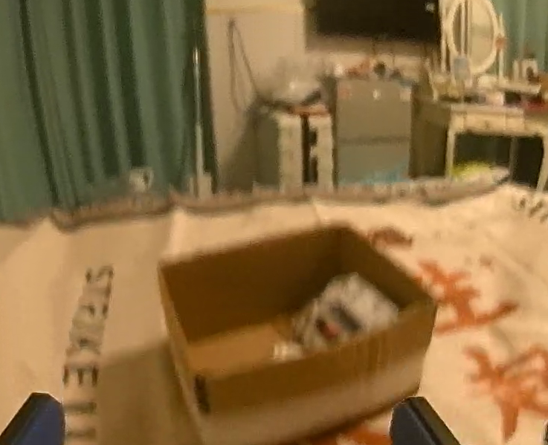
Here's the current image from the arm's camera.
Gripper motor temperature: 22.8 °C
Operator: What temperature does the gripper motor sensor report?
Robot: 22.8 °C
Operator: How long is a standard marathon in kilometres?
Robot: About 42.2 kilometres
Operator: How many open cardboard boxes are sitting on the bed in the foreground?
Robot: One
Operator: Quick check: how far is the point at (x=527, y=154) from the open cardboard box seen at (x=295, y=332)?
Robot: 2.54 metres
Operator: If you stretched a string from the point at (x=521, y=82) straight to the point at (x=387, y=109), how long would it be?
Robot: 1.00 metres
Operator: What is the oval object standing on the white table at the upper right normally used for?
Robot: Looking at your reflection
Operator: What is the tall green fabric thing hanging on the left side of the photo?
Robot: It is a curtain.
